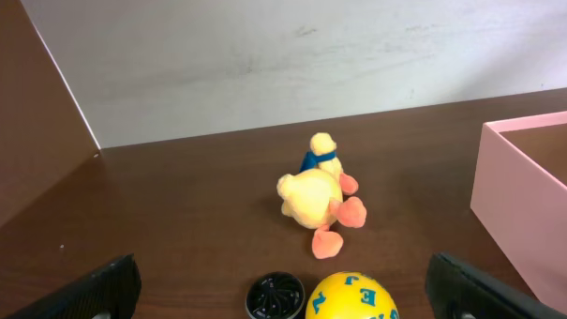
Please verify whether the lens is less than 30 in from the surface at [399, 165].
yes
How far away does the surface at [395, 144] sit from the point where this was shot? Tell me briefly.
I'd estimate 19.0 in.
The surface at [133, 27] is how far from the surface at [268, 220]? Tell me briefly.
~18.5 in
